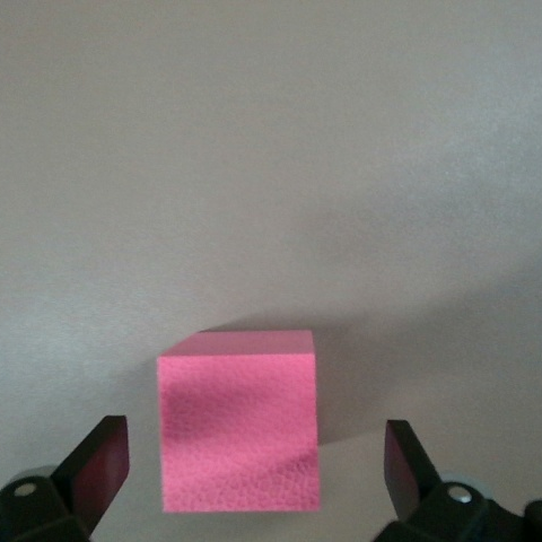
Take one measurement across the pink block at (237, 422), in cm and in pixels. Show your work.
Physical span: about 5.9 cm
Edge pixels: (160, 424), (316, 420)
Span in pixels = sqrt((316 - 160)^2 + (424 - 420)^2) = 156 px
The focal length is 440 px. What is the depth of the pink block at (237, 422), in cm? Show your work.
Distance = focal length * physical span / span in pixels = 440 * 5.9 / 156 = 16.6 cm
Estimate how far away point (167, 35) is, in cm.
22.4
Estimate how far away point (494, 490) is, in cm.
22.0
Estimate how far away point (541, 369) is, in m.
0.219
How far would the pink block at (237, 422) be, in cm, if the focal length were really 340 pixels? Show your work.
Distance = focal length * physical span / span in pixels = 340 * 5.9 / 156 = 12.9 cm
